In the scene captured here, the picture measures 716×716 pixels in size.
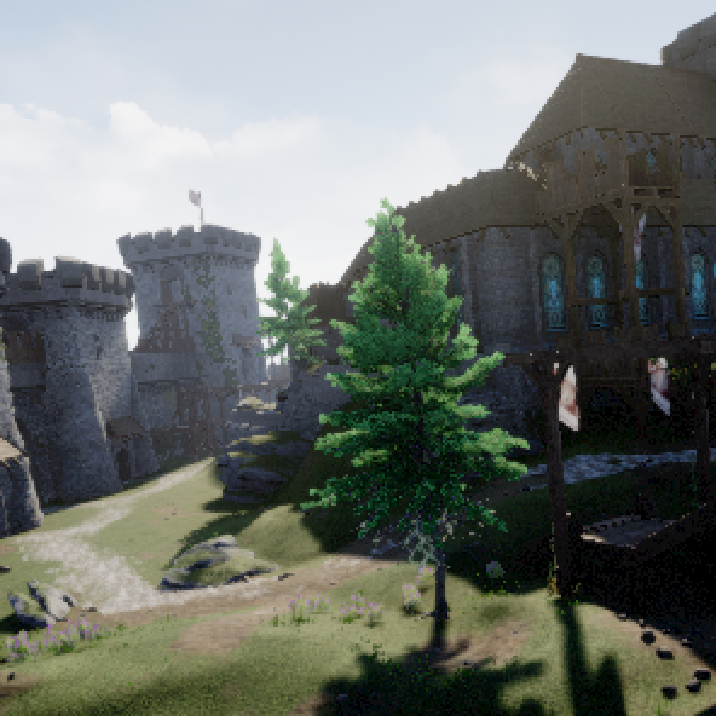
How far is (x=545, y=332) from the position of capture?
38970mm

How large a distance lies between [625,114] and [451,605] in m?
35.6

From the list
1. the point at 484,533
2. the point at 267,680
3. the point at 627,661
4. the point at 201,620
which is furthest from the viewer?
the point at 484,533

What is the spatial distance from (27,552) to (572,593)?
100ft

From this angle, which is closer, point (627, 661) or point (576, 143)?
point (627, 661)

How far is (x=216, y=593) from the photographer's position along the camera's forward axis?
28498mm

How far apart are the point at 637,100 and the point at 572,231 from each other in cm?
1750

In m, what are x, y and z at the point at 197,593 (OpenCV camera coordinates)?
(-5.88, 8.93, 28.93)

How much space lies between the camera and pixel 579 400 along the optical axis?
35921 millimetres

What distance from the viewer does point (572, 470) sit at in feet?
98.4

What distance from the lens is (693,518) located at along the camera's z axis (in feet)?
56.7

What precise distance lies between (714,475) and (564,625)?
592 inches

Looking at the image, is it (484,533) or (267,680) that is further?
(484,533)

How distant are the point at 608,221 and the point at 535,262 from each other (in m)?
3.96

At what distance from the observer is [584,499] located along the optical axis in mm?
27071

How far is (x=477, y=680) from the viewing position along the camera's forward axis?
52.1 ft

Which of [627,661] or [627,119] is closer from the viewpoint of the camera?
[627,661]

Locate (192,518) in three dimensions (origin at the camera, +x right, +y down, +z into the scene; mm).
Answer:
(-9258, 9407, 44759)

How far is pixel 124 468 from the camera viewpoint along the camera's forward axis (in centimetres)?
6490

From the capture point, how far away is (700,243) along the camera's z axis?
44.4 m

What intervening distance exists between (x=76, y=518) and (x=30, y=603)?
22473 millimetres

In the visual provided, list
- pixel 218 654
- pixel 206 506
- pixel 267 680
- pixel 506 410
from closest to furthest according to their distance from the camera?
pixel 267 680, pixel 218 654, pixel 506 410, pixel 206 506

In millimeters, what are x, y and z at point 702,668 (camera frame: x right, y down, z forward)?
(7002, 6305, 14503)
